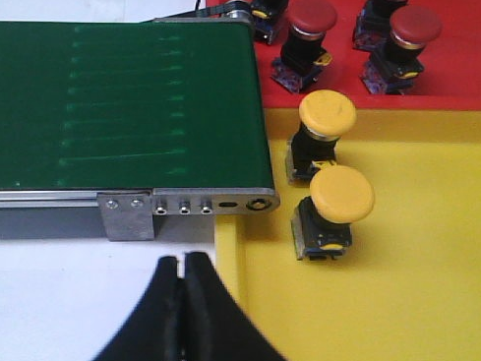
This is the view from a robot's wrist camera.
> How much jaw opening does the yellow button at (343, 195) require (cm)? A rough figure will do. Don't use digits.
Four centimetres.
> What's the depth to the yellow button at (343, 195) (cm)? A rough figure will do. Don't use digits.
Twenty-nine centimetres.
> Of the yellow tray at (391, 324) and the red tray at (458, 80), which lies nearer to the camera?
The yellow tray.
